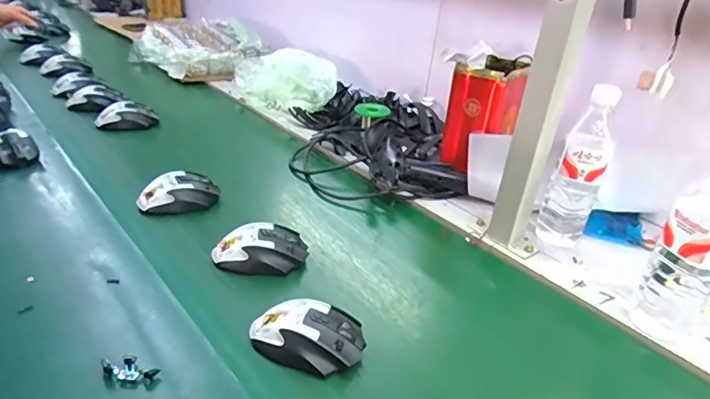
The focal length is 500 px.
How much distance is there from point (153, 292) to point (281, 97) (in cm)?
64.2

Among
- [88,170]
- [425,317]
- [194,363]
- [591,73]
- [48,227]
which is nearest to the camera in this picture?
[194,363]

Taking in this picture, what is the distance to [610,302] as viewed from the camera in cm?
62.3

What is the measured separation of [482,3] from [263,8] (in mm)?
875

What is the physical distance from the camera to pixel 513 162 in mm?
667

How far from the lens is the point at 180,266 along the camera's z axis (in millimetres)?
636

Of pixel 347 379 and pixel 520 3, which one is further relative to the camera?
pixel 520 3

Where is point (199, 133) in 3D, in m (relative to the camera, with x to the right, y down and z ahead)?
(-0.386, -0.164, 1.236)

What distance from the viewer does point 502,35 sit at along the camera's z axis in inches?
41.00

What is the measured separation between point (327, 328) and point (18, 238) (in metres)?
0.430

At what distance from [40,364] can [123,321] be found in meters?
0.080

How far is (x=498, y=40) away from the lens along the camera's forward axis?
105.1 centimetres

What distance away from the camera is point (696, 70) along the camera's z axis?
0.731m

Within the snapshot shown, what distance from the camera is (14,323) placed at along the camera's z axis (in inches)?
19.80

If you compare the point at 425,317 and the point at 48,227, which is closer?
the point at 425,317

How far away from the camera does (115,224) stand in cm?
69.4

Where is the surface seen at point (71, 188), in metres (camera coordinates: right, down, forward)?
(-0.433, -0.017, 0.752)

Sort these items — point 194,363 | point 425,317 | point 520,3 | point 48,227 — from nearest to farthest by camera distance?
1. point 194,363
2. point 425,317
3. point 48,227
4. point 520,3

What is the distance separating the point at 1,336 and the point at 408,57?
1.248 meters

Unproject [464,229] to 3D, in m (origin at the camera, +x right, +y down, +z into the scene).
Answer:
(0.161, 0.044, 0.745)

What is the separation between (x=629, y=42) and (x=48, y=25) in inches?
64.08

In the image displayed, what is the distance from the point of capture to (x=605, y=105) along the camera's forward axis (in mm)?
650

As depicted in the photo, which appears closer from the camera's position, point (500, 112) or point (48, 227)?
point (48, 227)
